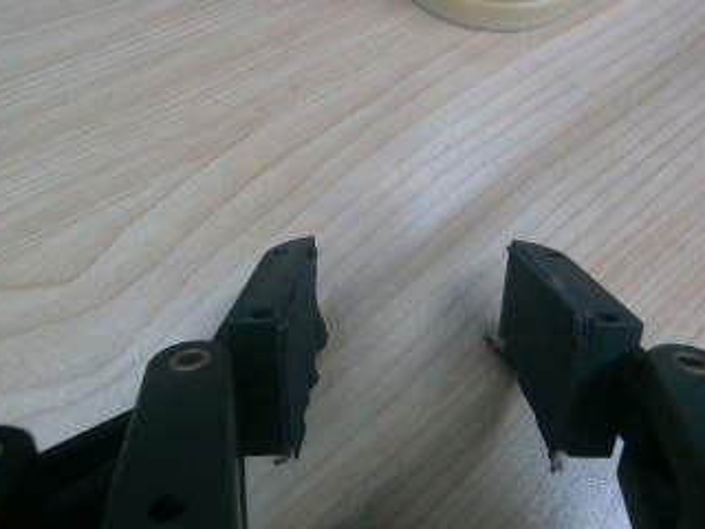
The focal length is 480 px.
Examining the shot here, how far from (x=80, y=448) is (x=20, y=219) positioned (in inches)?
3.61

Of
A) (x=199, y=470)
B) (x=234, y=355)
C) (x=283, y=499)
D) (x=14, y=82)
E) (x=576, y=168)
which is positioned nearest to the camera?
(x=199, y=470)

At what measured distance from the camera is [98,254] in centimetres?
12.3

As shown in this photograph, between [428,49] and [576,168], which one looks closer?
[576,168]

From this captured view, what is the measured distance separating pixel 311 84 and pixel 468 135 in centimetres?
5.2

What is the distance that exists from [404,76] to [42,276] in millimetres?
117

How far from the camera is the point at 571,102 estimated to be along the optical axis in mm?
145

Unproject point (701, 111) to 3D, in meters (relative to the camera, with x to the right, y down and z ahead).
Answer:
(0.107, -0.047, 0.142)

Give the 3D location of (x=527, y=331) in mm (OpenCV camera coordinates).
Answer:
(31, 12, 84)

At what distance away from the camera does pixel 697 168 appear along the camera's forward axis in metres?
0.132

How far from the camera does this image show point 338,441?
10.0 cm

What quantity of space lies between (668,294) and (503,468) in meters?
0.061

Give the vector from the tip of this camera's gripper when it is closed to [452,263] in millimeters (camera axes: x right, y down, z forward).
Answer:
(12, -8, 6)

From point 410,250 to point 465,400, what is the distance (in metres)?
0.039

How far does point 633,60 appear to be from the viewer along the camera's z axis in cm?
15.3

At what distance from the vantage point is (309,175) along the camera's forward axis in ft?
0.439

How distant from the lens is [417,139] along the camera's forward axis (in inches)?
5.48

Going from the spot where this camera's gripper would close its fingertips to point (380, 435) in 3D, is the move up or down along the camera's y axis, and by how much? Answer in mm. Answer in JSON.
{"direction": "down", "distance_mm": 28}

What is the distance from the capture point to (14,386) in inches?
4.23

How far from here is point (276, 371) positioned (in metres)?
0.071

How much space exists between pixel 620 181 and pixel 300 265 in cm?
9.7

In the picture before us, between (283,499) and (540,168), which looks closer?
(283,499)

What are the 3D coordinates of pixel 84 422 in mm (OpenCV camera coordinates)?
(-57, 34, 103)

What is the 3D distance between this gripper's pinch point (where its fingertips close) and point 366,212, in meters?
0.027

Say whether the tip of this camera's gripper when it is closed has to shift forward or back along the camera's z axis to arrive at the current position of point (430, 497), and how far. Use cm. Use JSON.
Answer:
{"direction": "back", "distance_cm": 1.8}

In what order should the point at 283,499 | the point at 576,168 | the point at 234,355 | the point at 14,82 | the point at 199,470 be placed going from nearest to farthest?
1. the point at 199,470
2. the point at 234,355
3. the point at 283,499
4. the point at 576,168
5. the point at 14,82

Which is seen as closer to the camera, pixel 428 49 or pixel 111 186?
pixel 111 186
